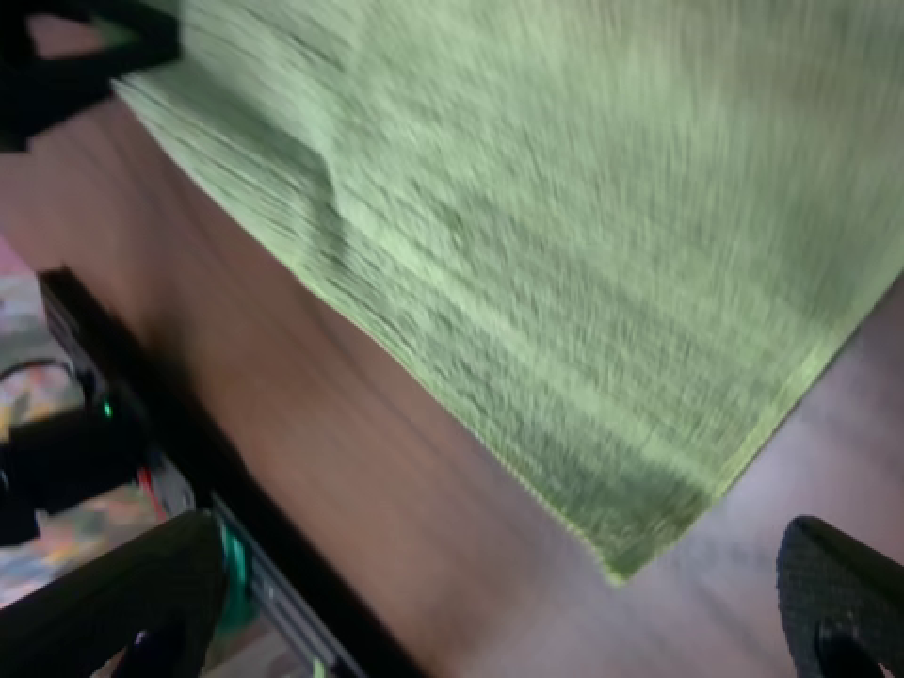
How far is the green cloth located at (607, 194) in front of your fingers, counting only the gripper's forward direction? 7.5 cm.
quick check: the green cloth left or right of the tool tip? Right.
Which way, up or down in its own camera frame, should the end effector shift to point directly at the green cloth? Up.
